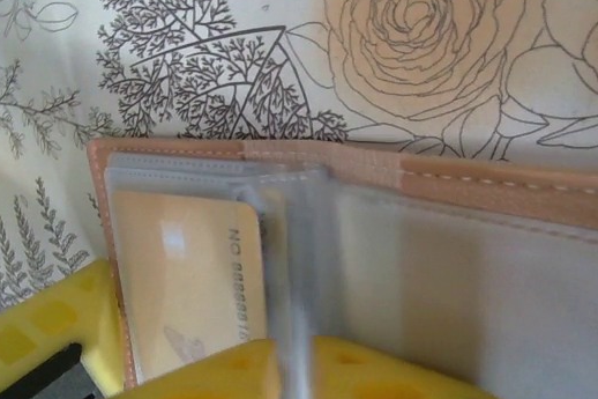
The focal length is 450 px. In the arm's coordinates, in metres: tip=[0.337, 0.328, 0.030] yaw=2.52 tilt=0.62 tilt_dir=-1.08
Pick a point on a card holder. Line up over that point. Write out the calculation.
Card holder: at (492, 189)
Where the gripper would land: (311, 342)
Gap right in the image ~ 0.035 m
Gap up in the image ~ 0.036 m
Image right, in the arm's axes = (cos(yaw), sin(yaw)) = (cos(2.52), sin(2.52)) = (-0.813, 0.582)
Image up, in the arm's axes = (-sin(yaw), cos(yaw)) = (-0.582, -0.813)
Move = gap right * image right + gap up * image up = 0.035 * (-0.813, 0.582) + 0.036 * (-0.582, -0.813) = (-0.049, -0.009) m
Target = tip + move = (0.337, 0.328) + (-0.049, -0.009) = (0.288, 0.319) m
Distance to move = sqrt((-0.049)**2 + (-0.009)**2) = 0.050 m
Lined up already (within 0.02 m)? 0.050 >= 0.02, so no
